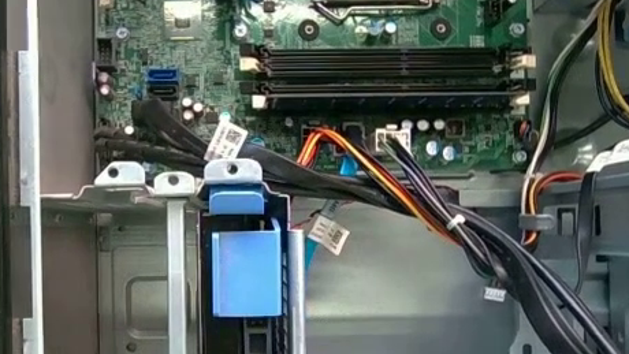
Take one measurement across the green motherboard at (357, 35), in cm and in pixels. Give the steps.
True size ≈ 24.3 cm
Edges: (97, 35), (527, 35)
Size in pixels = 527 - 97 = 430 px
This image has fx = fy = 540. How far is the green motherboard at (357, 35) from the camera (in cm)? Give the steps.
Distance = focal length * true size / size in pixels = 540 * 24.3 / 430 = 30.5 cm
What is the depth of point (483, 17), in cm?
30.5
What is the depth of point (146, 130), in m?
0.296
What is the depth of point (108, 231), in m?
0.318
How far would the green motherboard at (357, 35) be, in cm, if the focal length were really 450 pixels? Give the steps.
Distance = focal length * true size / size in pixels = 450 * 24.3 / 430 = 25.4 cm
